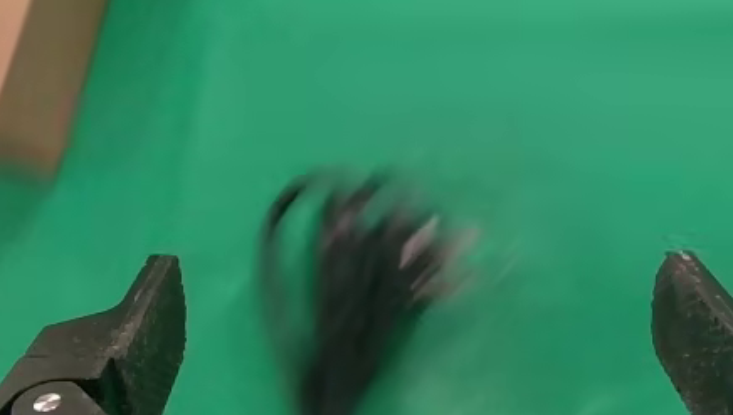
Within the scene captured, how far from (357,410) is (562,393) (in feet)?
0.311

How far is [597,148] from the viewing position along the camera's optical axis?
35.1 centimetres

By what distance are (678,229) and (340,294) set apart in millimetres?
161

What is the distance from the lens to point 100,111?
0.419 m

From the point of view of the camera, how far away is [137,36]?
42.7cm

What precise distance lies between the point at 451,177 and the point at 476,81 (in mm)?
52

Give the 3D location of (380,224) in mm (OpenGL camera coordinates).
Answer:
(7, -9, -363)

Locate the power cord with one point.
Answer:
[352,313]

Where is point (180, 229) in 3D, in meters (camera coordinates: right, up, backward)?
(-0.098, -0.012, -0.387)

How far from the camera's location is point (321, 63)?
39.5 centimetres

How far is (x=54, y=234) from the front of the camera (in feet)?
1.323

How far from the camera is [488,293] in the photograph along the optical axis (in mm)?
344

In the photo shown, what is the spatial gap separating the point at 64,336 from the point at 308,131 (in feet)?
0.889

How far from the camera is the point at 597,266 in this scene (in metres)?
0.336

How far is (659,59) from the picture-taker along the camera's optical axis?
1.164ft
